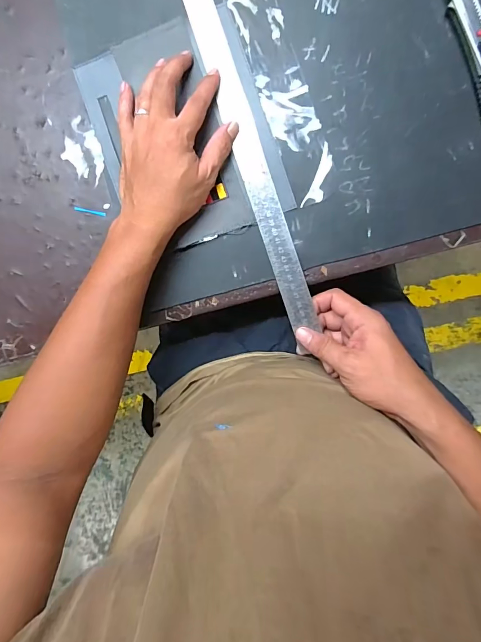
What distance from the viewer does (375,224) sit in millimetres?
368

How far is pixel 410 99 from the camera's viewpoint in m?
0.341

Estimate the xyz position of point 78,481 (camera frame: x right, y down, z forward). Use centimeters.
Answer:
(-14.6, 13.9, 35.1)

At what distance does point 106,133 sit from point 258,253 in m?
0.206

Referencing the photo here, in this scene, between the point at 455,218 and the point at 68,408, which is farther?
the point at 455,218

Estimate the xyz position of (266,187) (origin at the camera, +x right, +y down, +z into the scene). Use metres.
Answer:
(0.026, -0.140, 0.367)

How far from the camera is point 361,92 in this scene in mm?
342

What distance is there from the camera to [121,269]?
1.094 feet

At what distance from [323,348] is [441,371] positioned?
3.262 ft

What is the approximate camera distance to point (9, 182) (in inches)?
15.33

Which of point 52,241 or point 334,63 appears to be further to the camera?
point 52,241

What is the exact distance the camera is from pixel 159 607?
8.16 inches

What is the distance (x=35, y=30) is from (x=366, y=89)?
35.3cm

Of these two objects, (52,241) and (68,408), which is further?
(52,241)

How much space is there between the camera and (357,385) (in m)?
0.350

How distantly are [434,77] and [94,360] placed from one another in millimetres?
417

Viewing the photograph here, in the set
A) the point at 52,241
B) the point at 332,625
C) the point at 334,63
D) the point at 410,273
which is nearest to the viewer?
the point at 332,625

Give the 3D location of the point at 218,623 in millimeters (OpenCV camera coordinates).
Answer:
(-12, 151, 211)

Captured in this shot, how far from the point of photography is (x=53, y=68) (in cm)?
36.1

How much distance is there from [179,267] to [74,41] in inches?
10.35

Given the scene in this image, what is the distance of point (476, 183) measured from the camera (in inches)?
13.96

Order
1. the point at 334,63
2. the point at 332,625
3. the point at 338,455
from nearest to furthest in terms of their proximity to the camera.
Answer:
the point at 332,625 → the point at 338,455 → the point at 334,63

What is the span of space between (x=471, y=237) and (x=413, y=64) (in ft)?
0.584
